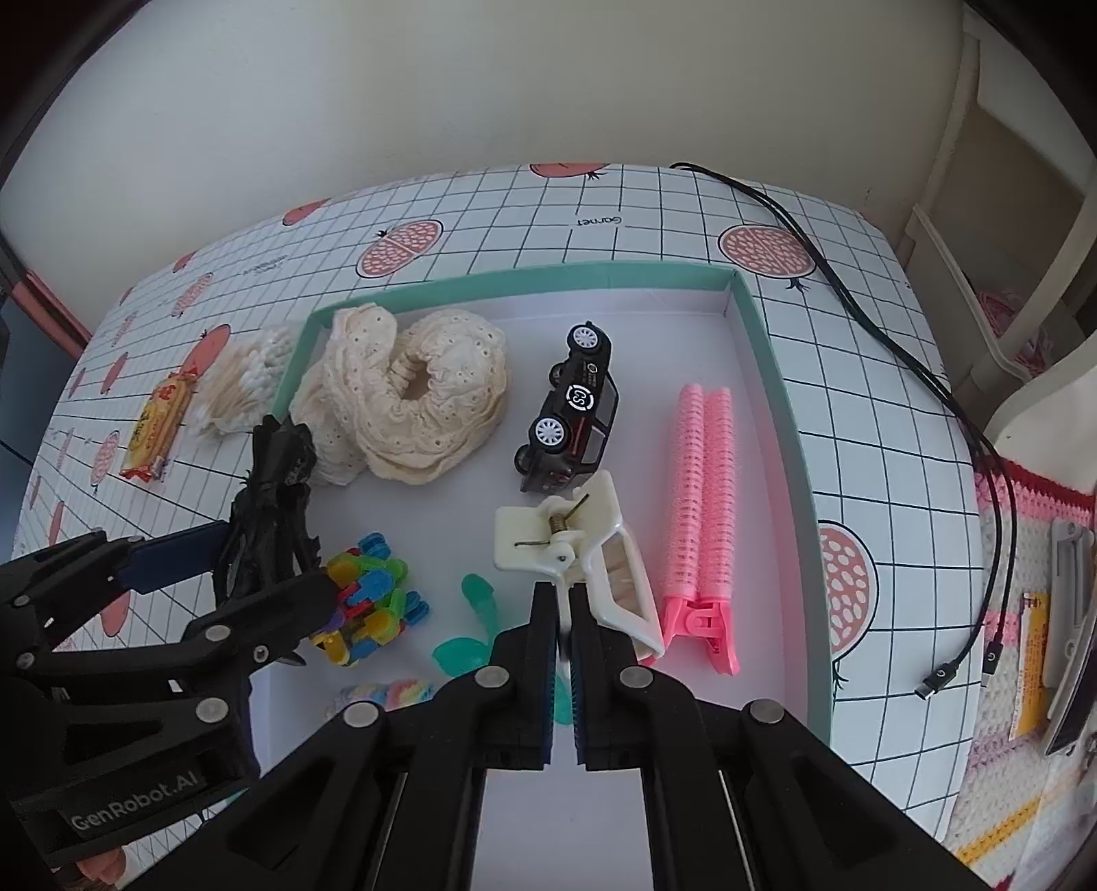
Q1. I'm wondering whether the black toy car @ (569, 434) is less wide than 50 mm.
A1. Yes

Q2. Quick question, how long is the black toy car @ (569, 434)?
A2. 65 mm

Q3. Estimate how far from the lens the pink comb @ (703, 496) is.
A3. 137 mm

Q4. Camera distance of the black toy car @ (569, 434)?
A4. 142 mm

